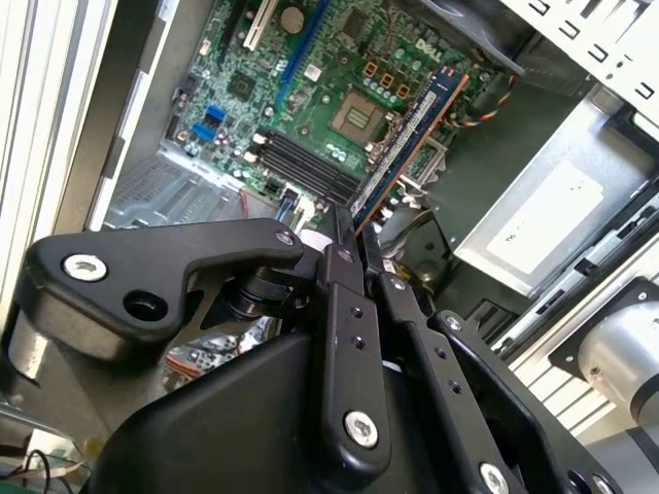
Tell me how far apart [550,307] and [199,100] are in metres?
0.360

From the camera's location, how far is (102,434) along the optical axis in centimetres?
6.5

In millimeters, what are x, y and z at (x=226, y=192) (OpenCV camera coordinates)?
(-109, -57, 433)

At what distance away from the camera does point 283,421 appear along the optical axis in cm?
6.7

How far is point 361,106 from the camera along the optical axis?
0.389 m

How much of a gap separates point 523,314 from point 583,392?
0.391 m

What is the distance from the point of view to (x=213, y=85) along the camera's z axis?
385 millimetres

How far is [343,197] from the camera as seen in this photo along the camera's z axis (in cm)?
42.8

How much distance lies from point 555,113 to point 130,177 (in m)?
0.338

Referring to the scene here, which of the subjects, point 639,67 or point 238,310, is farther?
point 639,67

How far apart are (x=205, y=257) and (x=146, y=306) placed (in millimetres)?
18

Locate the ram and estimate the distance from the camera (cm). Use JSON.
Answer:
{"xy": [407, 135], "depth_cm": 13.9}

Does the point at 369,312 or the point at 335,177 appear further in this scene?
the point at 335,177

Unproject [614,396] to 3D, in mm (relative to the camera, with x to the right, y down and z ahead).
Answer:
(356, 187, 501)

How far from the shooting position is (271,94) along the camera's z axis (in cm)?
38.8

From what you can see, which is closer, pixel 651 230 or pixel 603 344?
pixel 651 230

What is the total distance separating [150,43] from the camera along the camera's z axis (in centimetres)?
23.4

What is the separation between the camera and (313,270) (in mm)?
110
